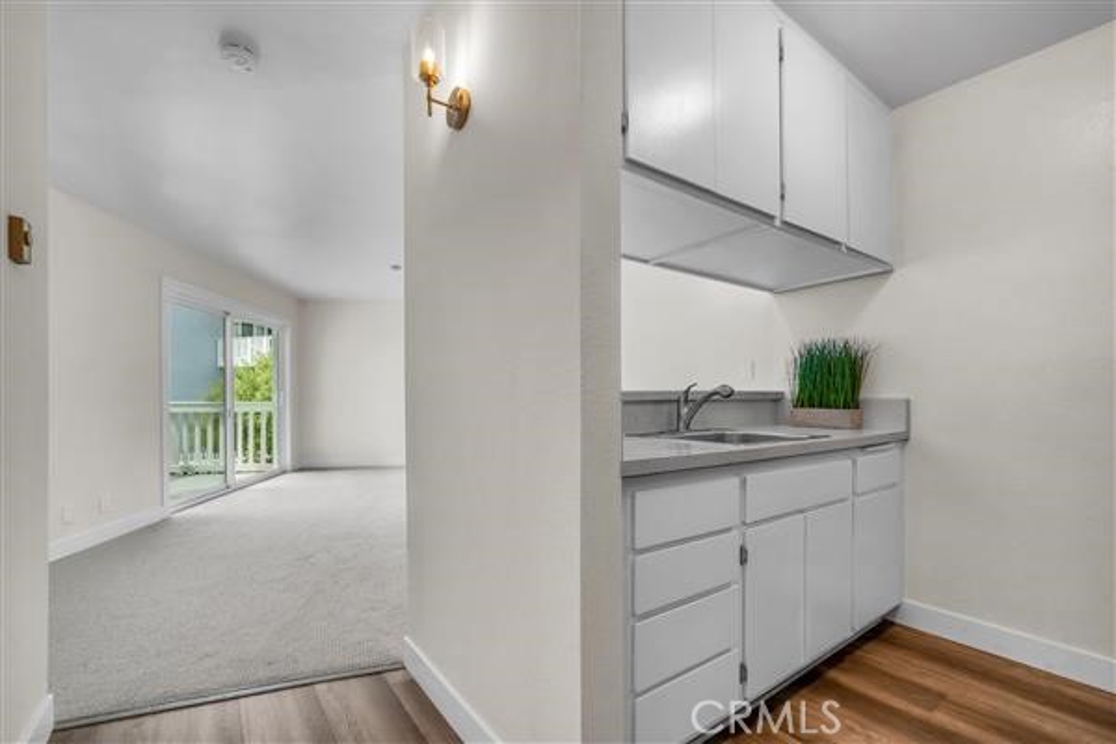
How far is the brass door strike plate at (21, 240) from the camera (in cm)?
143.2
